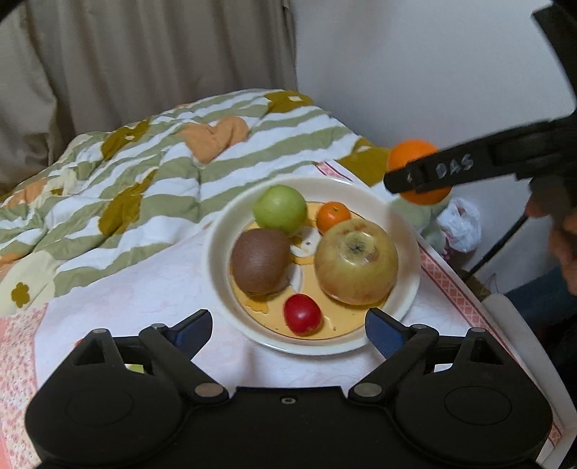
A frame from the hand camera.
Input: I'm about to grab the brown fuzzy kiwi. How wide is it? Use a full sentence.
Output: For the brown fuzzy kiwi, the width is 5.1 centimeters.
Input: I'm about to grab the small red tomato. How wide is it? Use a full sentence.
Output: For the small red tomato, the width is 2.9 centimeters.
